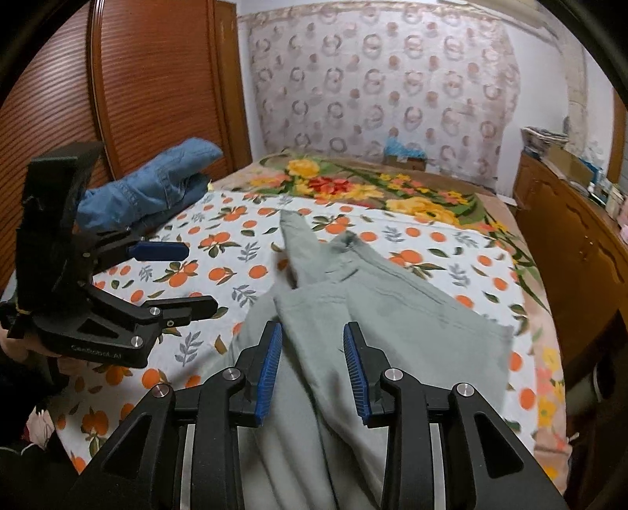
### From this vantage point, how far off is pixel (197, 86)? Answer in a sentence.
Its depth is about 84.2 centimeters.

### How far back from pixel (104, 296) is pixel (238, 138) along the optical axis? Answer in a sentence.
It's 115.1 centimeters deeper.

### How far back from the lens is pixel (442, 153)? Tell me briefly.
158.6 centimeters.

